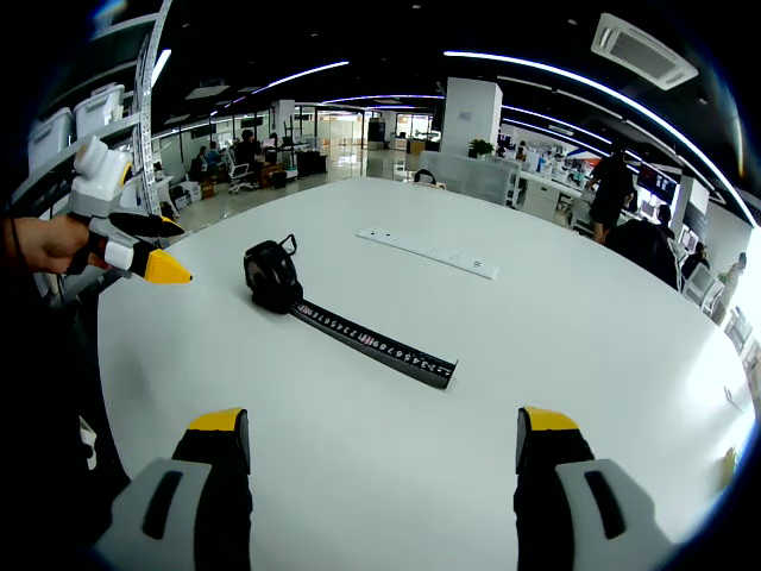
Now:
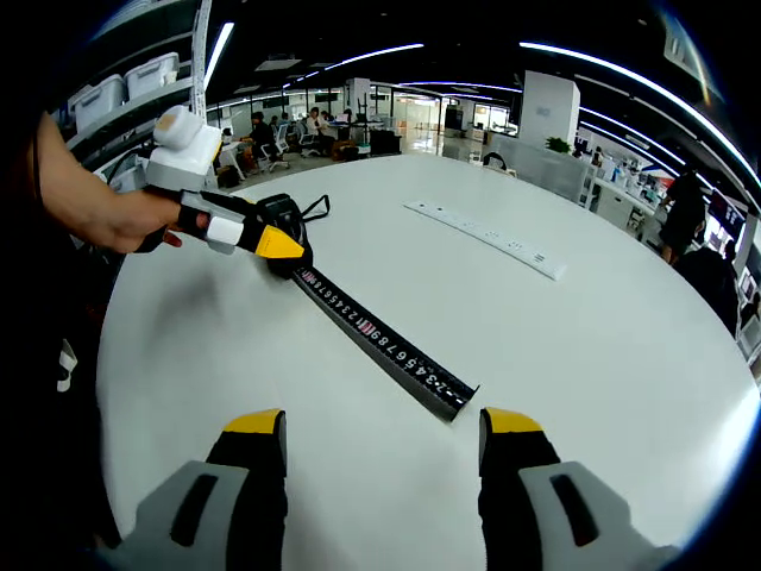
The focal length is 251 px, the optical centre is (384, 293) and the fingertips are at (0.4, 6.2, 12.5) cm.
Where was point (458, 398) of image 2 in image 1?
[446, 371]
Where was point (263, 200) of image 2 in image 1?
[255, 249]
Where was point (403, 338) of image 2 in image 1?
[396, 341]
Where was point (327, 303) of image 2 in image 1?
[329, 328]
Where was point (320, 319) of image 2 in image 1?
[324, 340]
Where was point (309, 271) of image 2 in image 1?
[304, 305]
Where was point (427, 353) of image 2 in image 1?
[416, 348]
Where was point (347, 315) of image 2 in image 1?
[349, 334]
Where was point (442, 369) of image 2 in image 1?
[430, 356]
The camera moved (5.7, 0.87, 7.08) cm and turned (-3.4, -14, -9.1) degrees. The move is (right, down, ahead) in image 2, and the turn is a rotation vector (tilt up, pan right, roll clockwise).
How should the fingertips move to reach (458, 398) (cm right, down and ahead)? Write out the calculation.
Match in image 1: (446, 371)
Lens distortion: too large to triangulate
Estimated depth ≈ 15.5 cm
Right of the camera ≈ 5.0 cm
Down from the camera ≈ 7.2 cm
From the fingertips = (right, down, depth) - fingertips = (5.0, 7.2, 15.5) - (0.4, 6.2, 12.5) = (4.6, 1.0, 3.0) cm
Is that point where the fingertips would close? no
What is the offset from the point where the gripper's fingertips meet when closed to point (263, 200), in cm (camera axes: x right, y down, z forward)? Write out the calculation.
Match in image 1: (255, 249)
Lens distortion: large, but it has little effect on this depth
With the camera's turn undone = (255, 249) rotated by (3.4, 14, 9.1) degrees = (333, 224)
Disparity in x = 333 - 263 = 70 px
Pixels from centre = 333 - 384 = -51 px
Depth = (focal length * move right - pixels from centre * move ahead) / disparity = (251 * 5.7 - (-51) * 7.08) / 70 = (1430.7 - (-361.08)) / 70 = 1791.78 / 70 = 25.6 cm
Right of the camera ≈ -14.3 cm
Down from the camera ≈ -10.9 cm
From the fingertips = (right, down, depth) - fingertips = (-14.3, -10.9, 25.6) - (0.4, 6.2, 12.5) = (-14.7, -17.1, 13.1) cm
Is that point where the fingertips would close? no
